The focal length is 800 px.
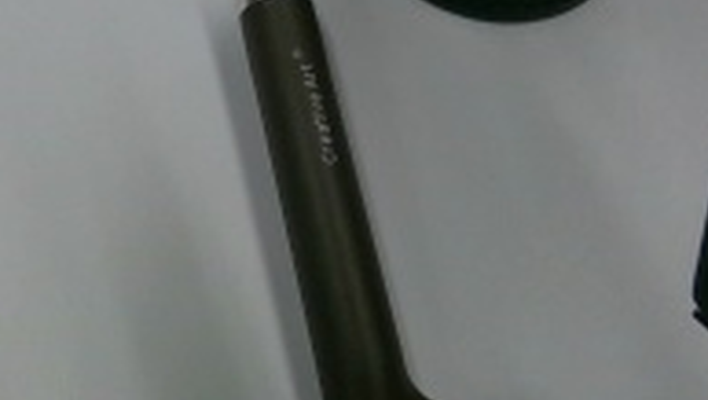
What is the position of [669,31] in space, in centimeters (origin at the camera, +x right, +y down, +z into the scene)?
(8.7, -4.8, 23.2)

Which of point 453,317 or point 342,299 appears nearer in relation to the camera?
point 342,299

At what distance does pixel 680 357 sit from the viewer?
0.201m

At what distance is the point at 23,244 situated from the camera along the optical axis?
176 millimetres

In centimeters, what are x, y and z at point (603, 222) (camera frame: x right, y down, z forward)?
(6.0, 0.5, 20.9)

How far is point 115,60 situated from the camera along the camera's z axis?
19.5cm

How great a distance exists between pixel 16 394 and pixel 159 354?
0.102 feet

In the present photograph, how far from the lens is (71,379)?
0.555 ft

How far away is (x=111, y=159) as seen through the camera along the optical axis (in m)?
0.186

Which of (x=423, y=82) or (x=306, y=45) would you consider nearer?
(x=306, y=45)

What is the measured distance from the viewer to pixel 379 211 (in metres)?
0.197

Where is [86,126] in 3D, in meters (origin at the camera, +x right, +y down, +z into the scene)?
(-0.065, -0.018, 0.187)

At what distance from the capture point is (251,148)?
0.195 metres

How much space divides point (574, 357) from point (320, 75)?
0.087 metres

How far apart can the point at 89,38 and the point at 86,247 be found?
55 mm

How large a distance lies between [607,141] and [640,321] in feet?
0.150

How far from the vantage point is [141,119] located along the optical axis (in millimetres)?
191

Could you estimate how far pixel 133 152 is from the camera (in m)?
0.188

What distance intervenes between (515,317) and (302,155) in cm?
6.3

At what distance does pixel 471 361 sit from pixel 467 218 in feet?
0.111

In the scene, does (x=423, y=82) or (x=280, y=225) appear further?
(x=423, y=82)
